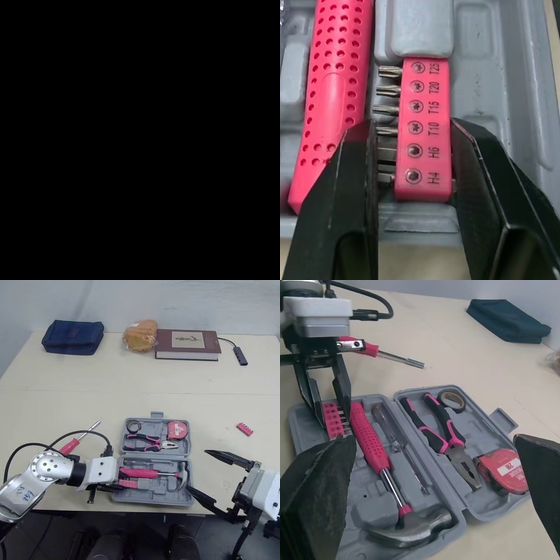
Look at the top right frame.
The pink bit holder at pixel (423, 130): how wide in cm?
1.6 cm
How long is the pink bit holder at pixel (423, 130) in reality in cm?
4.7 cm
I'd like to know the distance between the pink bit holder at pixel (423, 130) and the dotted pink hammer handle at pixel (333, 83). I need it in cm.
3.3 cm
